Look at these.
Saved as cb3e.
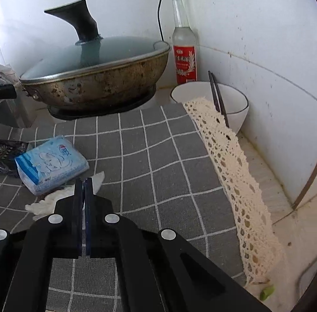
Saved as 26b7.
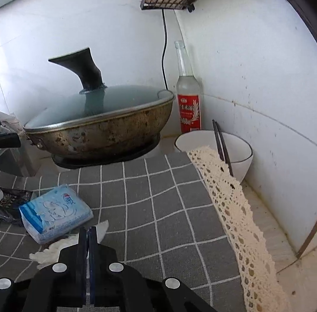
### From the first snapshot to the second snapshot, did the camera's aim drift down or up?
up

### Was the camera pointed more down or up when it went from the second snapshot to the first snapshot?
down

